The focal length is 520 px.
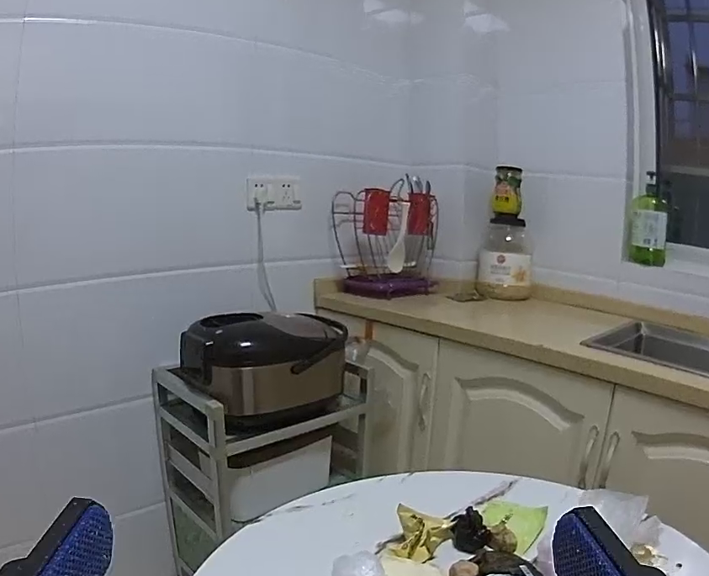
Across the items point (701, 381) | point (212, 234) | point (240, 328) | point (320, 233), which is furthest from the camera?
point (320, 233)

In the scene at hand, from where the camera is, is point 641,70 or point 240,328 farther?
point 641,70

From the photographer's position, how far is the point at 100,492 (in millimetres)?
1117

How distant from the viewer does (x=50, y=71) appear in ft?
3.231

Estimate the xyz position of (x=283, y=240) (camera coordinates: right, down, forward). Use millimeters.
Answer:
(-186, -129, 1441)

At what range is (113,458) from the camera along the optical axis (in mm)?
1145

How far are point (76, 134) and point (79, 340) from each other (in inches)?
17.89

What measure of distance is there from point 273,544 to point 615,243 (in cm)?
136.1

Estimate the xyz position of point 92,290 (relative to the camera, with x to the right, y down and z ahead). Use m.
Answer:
(-0.570, -0.008, 1.095)

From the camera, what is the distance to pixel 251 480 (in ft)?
3.571

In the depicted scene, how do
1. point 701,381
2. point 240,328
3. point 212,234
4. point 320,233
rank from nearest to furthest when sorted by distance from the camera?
point 701,381 < point 240,328 < point 212,234 < point 320,233

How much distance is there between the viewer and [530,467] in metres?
1.097

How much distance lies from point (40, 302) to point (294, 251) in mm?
683

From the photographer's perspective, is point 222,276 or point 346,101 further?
point 346,101

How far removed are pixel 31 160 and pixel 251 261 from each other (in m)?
0.612

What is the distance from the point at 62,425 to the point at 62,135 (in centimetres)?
63.7

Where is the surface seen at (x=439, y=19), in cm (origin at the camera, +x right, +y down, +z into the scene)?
(28.3, -89.7, 163.8)

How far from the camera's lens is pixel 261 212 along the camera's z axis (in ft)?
4.552

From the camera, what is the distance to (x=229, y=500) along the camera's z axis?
105.4 cm

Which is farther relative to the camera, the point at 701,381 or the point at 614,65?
the point at 614,65

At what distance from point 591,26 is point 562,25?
0.103 metres

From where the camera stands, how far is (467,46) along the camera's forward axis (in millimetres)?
1592

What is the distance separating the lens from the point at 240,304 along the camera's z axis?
1363 millimetres
